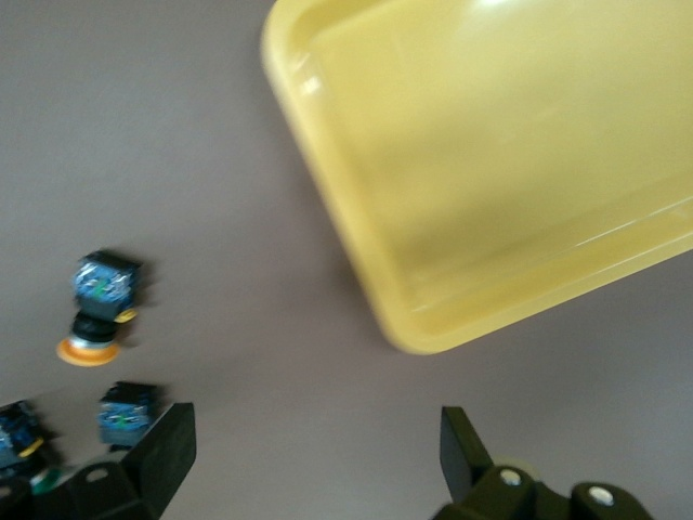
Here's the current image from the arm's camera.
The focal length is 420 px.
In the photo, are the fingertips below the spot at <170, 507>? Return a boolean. false
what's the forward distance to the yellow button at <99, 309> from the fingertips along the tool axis about 13.7 cm
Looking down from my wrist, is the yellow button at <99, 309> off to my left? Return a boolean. true
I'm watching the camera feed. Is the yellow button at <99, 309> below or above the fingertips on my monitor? above
